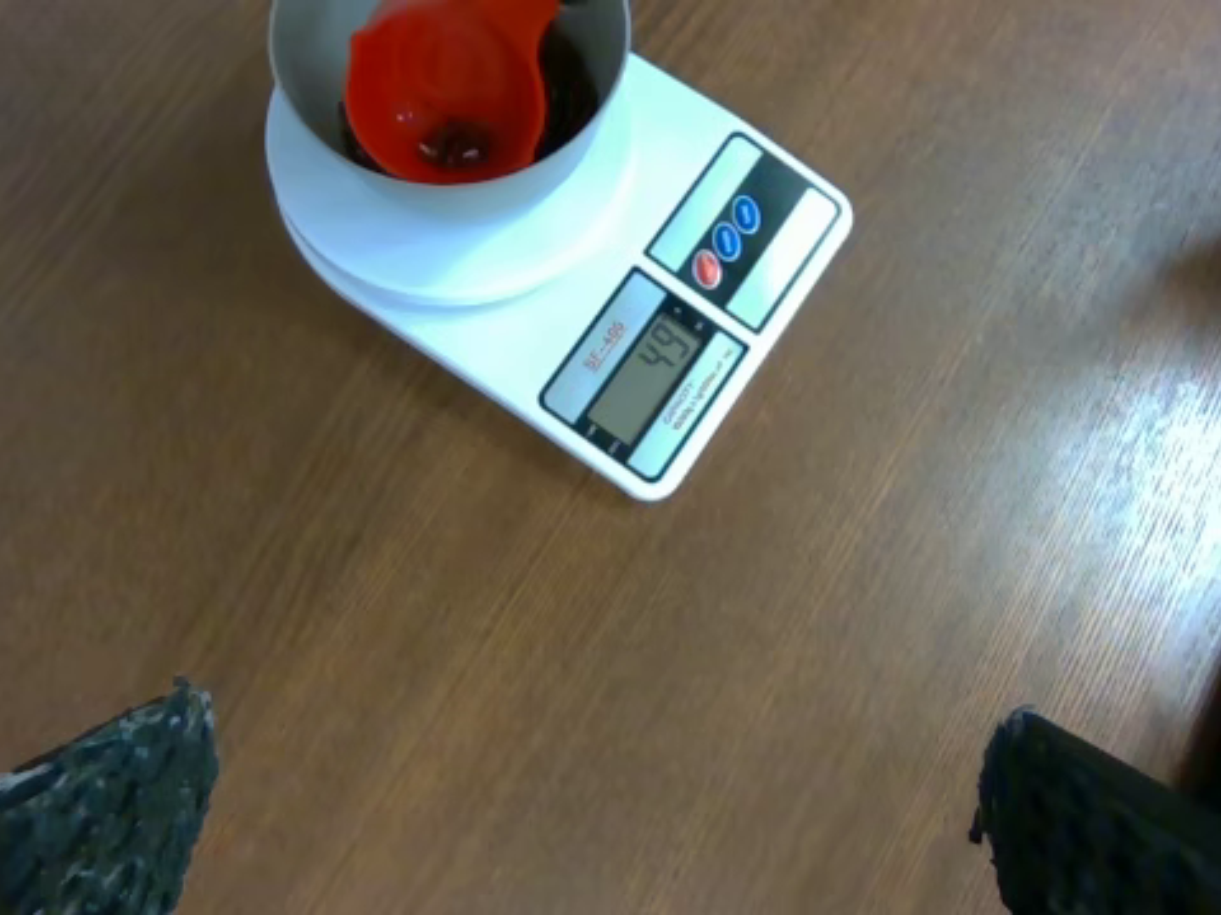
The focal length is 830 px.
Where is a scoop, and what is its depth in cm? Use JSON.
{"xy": [443, 87], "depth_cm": 24.9}
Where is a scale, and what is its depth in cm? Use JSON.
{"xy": [601, 301], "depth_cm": 32.1}
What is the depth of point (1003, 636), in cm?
31.9
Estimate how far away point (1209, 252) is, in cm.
35.5
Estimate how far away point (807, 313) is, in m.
0.34
